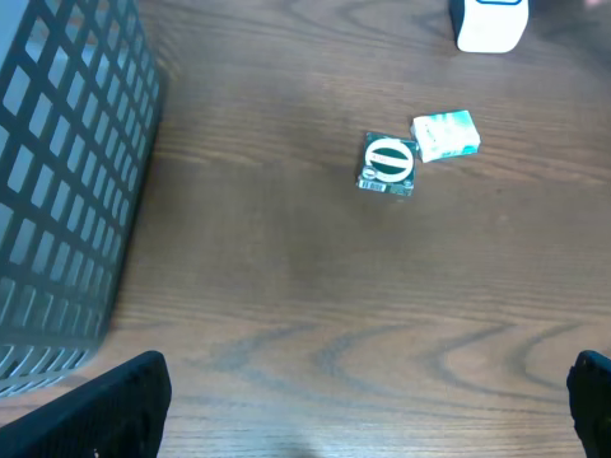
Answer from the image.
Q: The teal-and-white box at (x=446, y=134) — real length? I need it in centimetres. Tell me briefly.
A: Probably 7.4cm.
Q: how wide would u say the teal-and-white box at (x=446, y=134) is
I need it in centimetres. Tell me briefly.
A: Probably around 5.3cm.
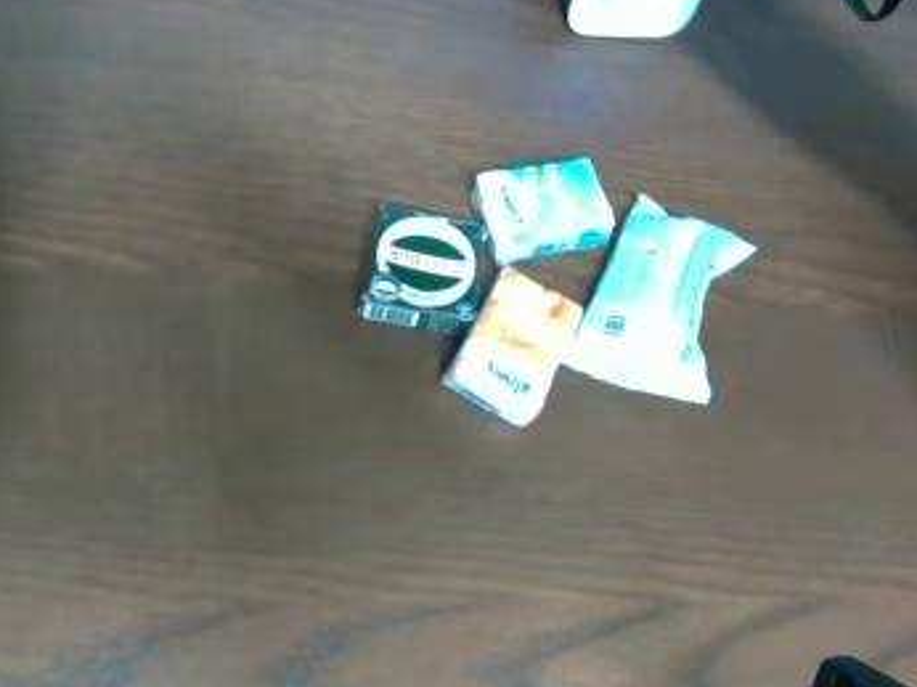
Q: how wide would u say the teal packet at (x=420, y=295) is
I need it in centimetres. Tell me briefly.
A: Probably around 6.0cm.
